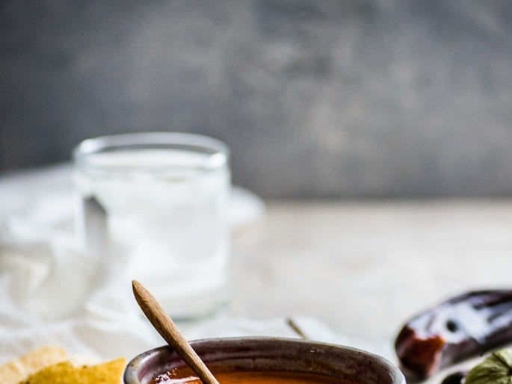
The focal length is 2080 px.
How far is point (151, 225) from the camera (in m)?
1.167
